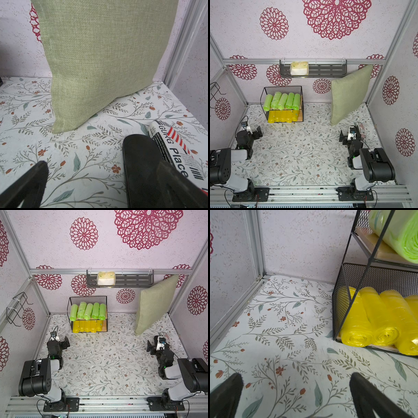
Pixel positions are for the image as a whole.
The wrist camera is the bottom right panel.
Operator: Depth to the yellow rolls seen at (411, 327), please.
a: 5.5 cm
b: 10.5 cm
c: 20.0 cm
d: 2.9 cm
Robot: c: 20.0 cm
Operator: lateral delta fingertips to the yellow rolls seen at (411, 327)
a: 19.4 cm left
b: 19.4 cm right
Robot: b: 19.4 cm right
